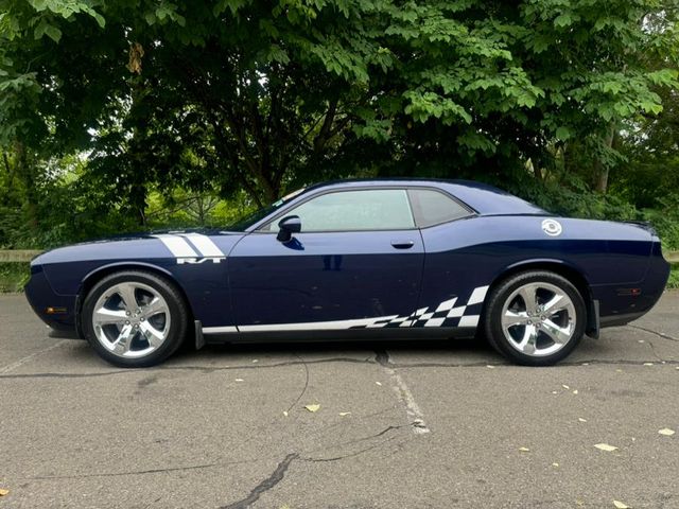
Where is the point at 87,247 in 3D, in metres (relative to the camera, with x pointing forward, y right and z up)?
(3.95, -1.95, 0.05)

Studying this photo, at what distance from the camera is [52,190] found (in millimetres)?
8961

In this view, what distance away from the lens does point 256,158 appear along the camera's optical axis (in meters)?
9.86

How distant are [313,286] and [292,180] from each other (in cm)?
475

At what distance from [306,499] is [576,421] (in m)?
1.72

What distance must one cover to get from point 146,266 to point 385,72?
373 cm

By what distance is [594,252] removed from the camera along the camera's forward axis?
3.96 meters

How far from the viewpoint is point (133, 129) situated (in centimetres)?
885

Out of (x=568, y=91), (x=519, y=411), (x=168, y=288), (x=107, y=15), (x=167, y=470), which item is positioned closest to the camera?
(x=167, y=470)

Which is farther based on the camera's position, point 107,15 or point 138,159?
point 138,159

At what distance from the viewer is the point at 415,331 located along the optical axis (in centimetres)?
401

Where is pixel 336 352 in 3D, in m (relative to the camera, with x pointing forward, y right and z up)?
(4.32, -0.02, -0.83)

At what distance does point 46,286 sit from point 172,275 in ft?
3.21

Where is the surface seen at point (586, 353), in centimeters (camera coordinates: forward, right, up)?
(433, 209, -84)

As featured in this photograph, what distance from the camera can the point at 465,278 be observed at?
3949 mm

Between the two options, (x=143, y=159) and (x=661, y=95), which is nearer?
(x=143, y=159)

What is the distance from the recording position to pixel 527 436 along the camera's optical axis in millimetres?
2797

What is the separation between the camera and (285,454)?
2.62 meters

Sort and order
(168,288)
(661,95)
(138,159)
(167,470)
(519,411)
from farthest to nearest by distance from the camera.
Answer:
(661,95) → (138,159) → (168,288) → (519,411) → (167,470)

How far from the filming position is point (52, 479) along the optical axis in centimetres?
239

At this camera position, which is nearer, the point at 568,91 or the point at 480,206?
the point at 480,206

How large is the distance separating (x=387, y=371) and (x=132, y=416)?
179 centimetres

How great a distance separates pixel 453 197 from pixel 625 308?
5.29ft
